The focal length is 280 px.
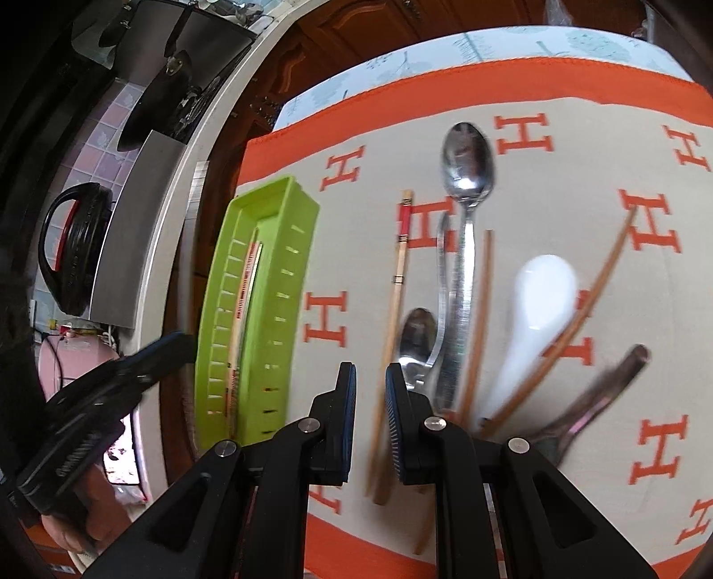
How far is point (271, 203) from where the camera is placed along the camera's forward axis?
0.883 ft

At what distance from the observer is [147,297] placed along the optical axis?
11.92 inches

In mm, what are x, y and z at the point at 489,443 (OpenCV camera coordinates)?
(38, 43, 71)

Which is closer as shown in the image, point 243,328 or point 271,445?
point 271,445

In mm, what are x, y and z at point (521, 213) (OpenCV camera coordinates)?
(101, -62, 155)

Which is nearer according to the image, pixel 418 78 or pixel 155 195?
pixel 418 78

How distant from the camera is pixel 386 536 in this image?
0.159 metres

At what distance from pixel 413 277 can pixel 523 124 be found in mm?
160

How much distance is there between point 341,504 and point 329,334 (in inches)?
5.87

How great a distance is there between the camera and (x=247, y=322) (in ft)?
0.921

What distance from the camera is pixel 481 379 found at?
0.153m

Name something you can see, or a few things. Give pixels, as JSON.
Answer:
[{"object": "orange-bordered cloth", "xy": [557, 80]}]

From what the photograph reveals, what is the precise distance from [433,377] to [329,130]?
0.290 m

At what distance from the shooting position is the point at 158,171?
0.333 metres

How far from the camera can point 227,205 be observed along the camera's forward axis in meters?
0.437

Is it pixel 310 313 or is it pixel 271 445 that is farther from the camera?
pixel 310 313

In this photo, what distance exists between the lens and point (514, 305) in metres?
0.142

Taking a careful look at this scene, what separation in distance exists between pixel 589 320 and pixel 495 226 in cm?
8.7
